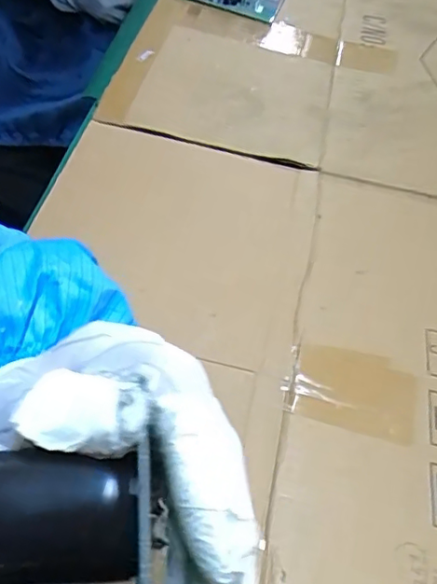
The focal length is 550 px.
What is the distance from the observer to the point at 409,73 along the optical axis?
0.564 metres

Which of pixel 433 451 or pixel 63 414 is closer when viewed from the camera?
pixel 63 414

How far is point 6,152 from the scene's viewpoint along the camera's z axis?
0.668 meters

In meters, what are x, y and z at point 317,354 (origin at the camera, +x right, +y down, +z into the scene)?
(0.063, 0.039, 0.363)

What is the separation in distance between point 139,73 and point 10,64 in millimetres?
279

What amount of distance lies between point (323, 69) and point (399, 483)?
40.6 centimetres

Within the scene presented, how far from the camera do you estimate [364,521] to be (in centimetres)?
30.6

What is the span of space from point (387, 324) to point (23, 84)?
54.6 cm

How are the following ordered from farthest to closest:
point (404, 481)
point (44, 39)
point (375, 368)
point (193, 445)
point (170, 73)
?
point (44, 39)
point (170, 73)
point (375, 368)
point (404, 481)
point (193, 445)

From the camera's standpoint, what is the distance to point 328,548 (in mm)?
296

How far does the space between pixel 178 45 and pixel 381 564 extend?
0.479 meters

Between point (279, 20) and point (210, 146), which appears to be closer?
point (210, 146)

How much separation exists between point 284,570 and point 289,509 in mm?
29

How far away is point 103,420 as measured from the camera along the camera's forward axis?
0.467 feet

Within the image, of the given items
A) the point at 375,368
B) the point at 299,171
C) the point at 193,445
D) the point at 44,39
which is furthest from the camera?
the point at 44,39

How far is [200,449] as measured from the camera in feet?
0.459

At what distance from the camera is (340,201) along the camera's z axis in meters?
0.450

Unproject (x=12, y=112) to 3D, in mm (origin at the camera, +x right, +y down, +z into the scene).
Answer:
(-247, -216, 643)

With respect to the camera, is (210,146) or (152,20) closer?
(210,146)

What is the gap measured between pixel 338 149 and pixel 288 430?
10.32 inches

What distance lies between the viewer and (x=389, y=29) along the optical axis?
0.626m

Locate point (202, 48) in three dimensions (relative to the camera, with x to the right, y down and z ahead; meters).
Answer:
(-0.016, -0.248, 0.551)

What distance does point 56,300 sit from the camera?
9.83 inches
